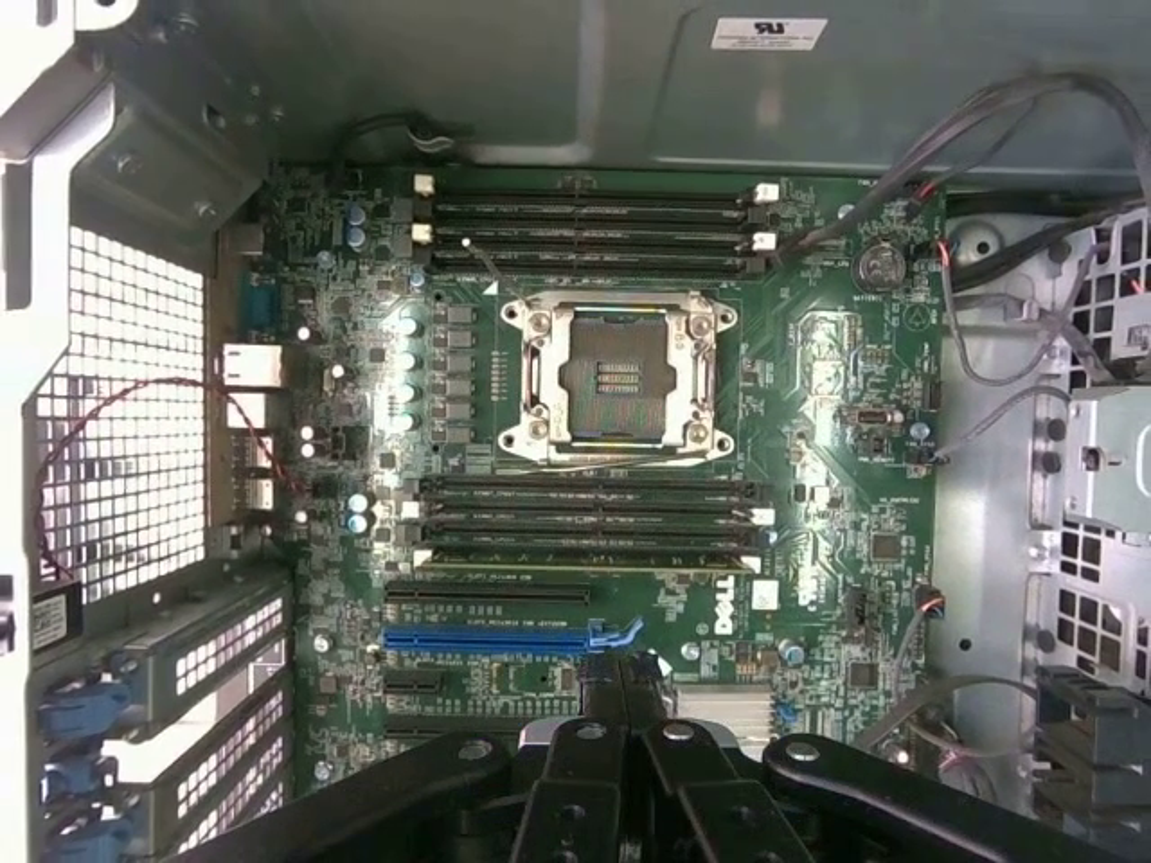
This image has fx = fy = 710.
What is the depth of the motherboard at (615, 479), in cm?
31.9
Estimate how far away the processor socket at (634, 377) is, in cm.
31.1
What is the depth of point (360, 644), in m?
0.32
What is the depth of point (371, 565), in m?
0.32
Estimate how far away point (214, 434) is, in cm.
28.4
